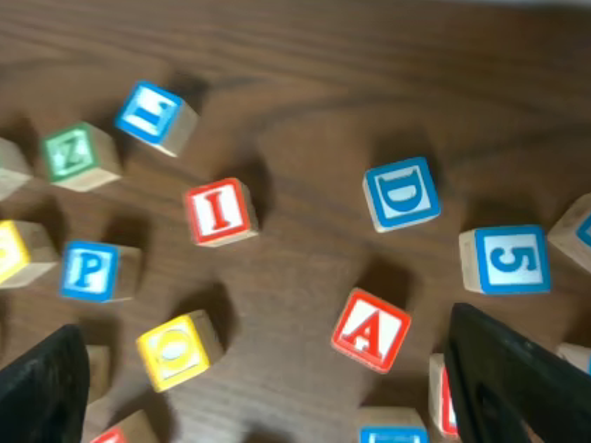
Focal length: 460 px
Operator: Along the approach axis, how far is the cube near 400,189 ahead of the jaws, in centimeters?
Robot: 13
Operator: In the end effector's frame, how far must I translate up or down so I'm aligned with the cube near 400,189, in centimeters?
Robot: down 2
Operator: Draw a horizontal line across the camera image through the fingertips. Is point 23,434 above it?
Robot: no
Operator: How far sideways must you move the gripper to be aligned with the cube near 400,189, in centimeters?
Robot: right 7
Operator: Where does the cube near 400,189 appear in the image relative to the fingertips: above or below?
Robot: above
